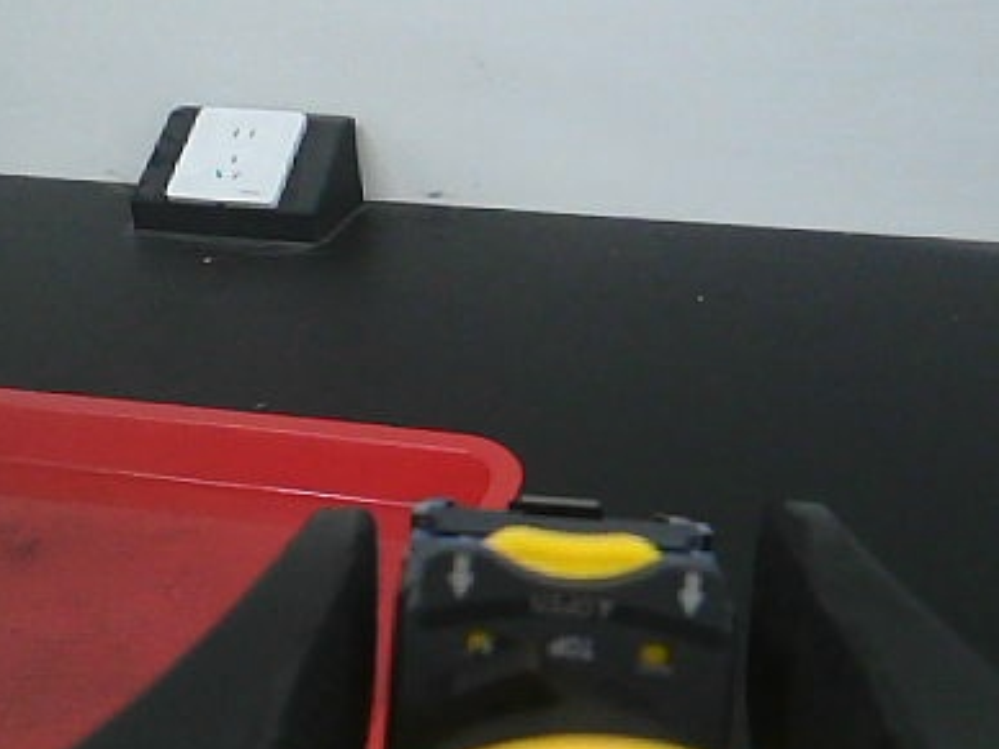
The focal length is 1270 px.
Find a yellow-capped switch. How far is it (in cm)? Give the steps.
Location: (557, 554)
Opposite edges: (487, 547), (659, 560)
Apparent size = √((659 - 487)² + (560 - 547)²) = 172 px
Real size ≈ 1.5 cm
Distance from the camera = focal length · real size / apparent size = 1270 · 1.5 / 172 = 11.1 cm
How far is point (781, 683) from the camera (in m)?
0.11
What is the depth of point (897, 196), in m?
0.90
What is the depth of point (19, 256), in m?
0.91
